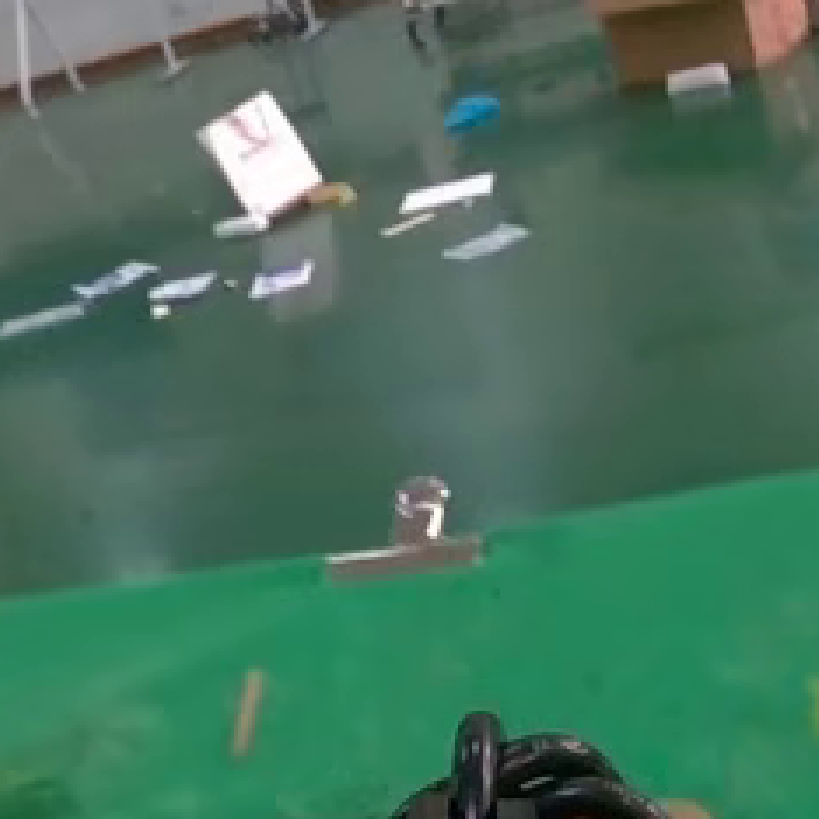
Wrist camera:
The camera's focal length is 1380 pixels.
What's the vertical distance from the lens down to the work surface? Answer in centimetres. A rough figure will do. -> The camera is 30 centimeters above the work surface.
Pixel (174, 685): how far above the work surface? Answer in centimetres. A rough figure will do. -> Measured up from the work surface, pixel (174, 685) is at 0 centimeters.
